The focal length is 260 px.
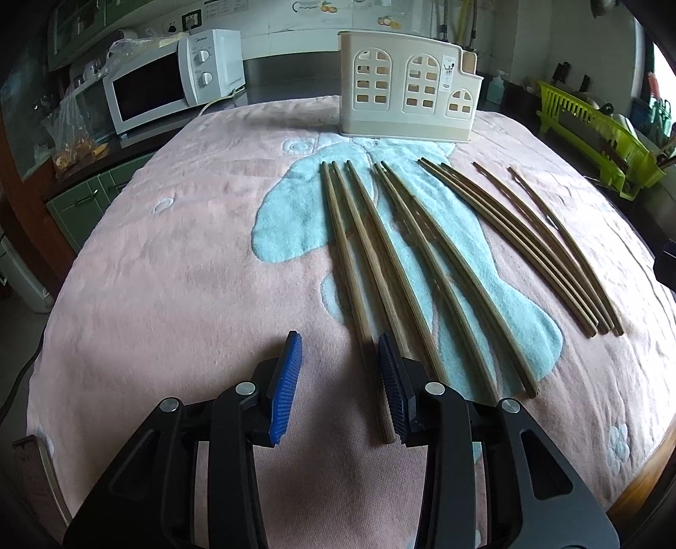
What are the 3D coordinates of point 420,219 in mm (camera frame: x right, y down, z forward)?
(62, -41, 193)

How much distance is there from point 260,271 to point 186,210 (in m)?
0.115

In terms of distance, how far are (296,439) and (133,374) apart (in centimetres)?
10.2

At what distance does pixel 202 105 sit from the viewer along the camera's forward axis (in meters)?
0.579

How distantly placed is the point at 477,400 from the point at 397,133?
0.311 meters

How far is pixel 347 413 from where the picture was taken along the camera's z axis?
0.106 metres

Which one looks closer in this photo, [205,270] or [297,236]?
[205,270]

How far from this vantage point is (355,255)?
167 mm

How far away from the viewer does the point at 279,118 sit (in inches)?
14.41

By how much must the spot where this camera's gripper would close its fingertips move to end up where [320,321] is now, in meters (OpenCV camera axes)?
(-0.010, -0.009, 0.005)

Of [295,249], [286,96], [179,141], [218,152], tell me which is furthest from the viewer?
[286,96]

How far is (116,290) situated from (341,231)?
18.0 centimetres

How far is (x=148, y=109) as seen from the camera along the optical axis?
528 mm

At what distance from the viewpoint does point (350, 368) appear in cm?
12.0

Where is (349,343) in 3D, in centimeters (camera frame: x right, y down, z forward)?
(0.5, 3.5, 12.9)

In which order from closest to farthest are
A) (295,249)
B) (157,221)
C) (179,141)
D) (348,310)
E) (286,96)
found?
(348,310), (295,249), (157,221), (179,141), (286,96)

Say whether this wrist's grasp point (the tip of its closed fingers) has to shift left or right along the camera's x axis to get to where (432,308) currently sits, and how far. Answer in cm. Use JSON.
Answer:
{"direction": "right", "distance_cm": 5.3}

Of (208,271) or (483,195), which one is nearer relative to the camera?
(208,271)

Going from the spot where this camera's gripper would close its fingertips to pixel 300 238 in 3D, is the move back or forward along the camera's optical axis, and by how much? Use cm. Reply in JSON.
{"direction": "forward", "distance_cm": 4.6}

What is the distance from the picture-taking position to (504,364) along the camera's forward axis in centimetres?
11.7

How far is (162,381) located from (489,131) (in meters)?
0.561

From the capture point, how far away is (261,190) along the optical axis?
0.217 metres

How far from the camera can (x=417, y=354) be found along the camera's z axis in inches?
4.90

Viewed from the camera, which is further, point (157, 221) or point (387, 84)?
point (387, 84)

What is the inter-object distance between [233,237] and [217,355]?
90mm

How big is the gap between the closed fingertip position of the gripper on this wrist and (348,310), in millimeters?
19

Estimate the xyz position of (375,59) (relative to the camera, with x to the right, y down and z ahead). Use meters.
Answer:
(0.040, -0.245, 0.223)
